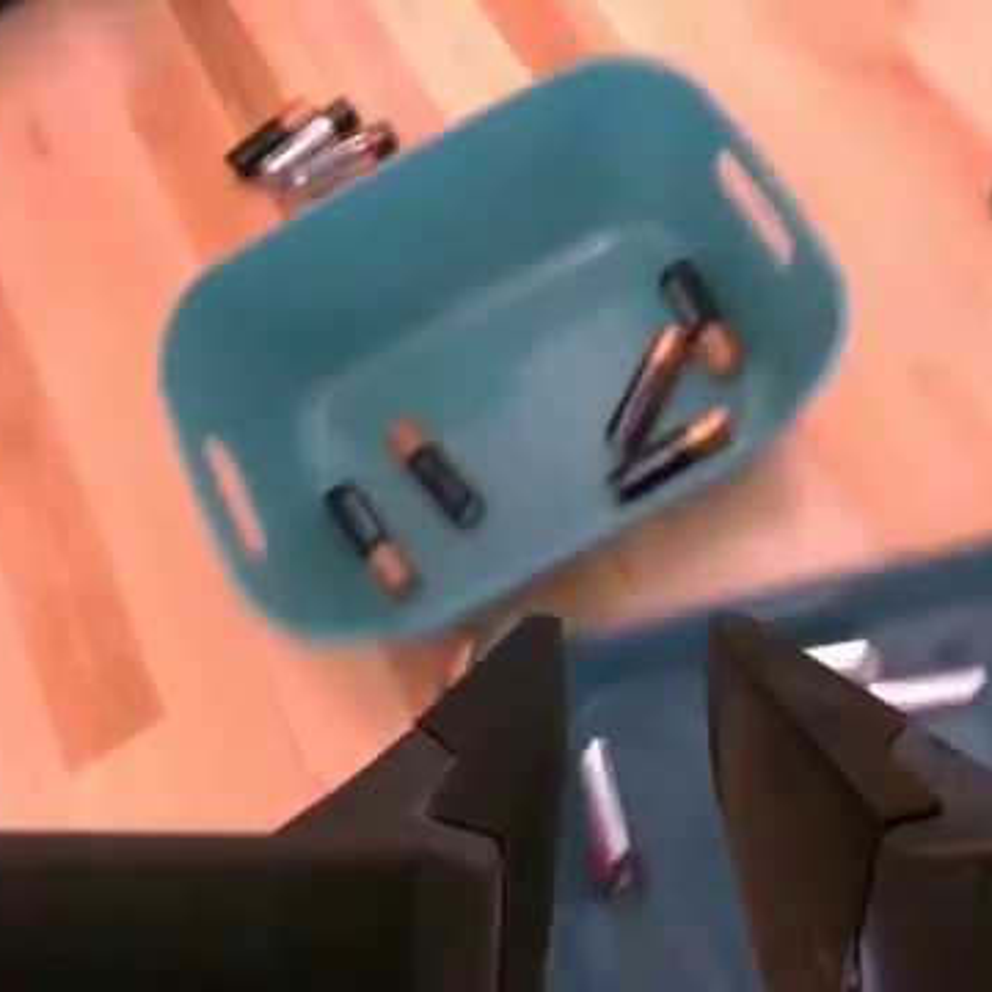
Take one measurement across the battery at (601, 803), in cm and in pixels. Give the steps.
True span ~ 4.9 cm
Edge pixels: (591, 739), (617, 894)
Span in pixels = sqrt((617 - 591)**2 + (894 - 739)**2) = 157 px
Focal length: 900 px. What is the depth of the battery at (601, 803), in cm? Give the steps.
Distance = focal length * true span / span in pixels = 900 * 4.9 / 157 = 28.1 cm
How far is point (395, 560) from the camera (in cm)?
33.1
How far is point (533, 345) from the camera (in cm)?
35.8
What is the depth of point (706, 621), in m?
0.30
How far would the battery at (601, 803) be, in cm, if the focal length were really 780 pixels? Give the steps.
Distance = focal length * true span / span in pixels = 780 * 4.9 / 157 = 24.3 cm
